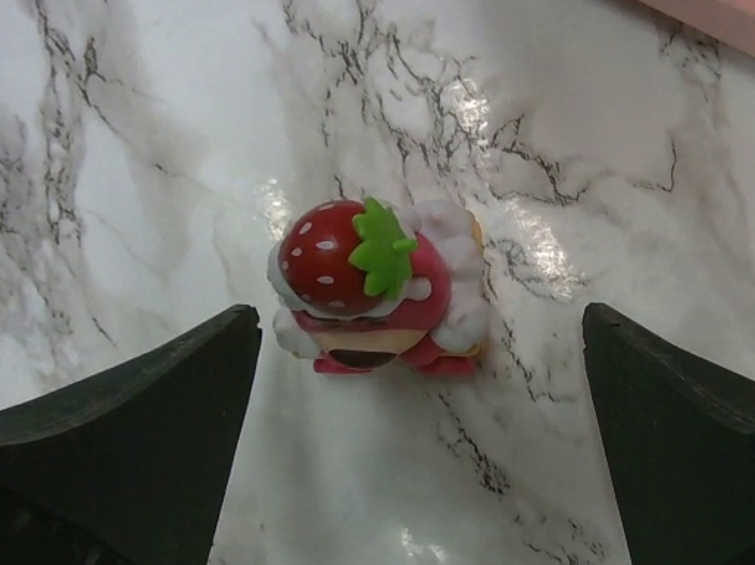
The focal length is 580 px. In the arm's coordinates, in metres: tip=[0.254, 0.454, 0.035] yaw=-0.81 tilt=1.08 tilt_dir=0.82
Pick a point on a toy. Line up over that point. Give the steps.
Toy: pixel (376, 283)
Going straight down, the gripper lands at: (417, 319)
Gap right in the image: about 0.001 m
Gap up in the image: about 0.003 m
Image right, in the arm's axes = (cos(yaw), sin(yaw)) = (cos(-0.81), sin(-0.81)) = (0.689, -0.724)
Image up, in the arm's axes = (-sin(yaw), cos(yaw)) = (0.724, 0.689)
Move = gap right * image right + gap up * image up = 0.001 * (0.689, -0.724) + 0.003 * (0.724, 0.689) = (0.003, 0.001) m
Target = tip + move = (0.254, 0.454) + (0.003, 0.001) = (0.257, 0.455) m
Distance to move = sqrt(0.003^2 + 0.001^2) = 0.003 m
Lined up before the move (within 0.02 m)? 0.003 < 0.02, so yes
